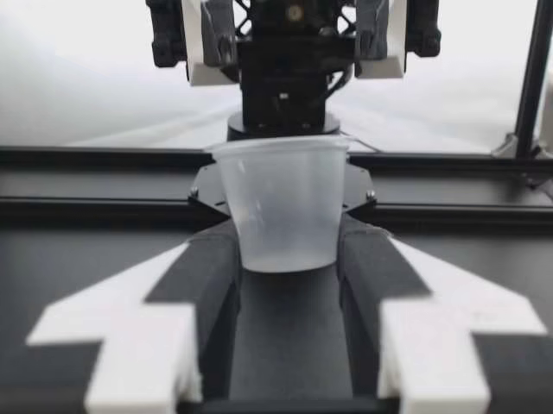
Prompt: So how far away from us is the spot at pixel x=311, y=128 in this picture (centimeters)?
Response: approx. 56 cm

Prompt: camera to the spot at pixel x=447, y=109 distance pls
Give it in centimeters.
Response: approx. 86 cm

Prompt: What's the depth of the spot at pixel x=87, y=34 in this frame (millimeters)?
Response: approx. 831 mm

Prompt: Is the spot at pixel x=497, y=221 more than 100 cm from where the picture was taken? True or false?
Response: false

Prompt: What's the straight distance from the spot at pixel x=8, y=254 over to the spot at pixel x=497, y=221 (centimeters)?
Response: approx. 48 cm

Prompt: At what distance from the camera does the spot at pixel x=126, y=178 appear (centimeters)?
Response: approx. 68 cm

